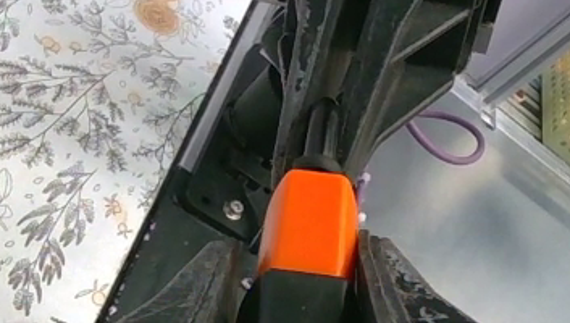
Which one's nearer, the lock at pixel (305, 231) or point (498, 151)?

the lock at pixel (305, 231)

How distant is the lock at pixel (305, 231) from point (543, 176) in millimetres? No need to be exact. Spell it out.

seven hundred forty-six millimetres

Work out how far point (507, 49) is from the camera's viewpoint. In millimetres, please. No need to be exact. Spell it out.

seven hundred eighty-six millimetres

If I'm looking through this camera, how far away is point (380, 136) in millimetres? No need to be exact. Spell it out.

one hundred ninety-one millimetres

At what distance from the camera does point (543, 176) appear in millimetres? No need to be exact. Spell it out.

eight hundred ten millimetres

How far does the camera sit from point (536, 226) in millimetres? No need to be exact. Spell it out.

seven hundred forty millimetres

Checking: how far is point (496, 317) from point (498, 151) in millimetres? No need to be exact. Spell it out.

two hundred thirty-four millimetres

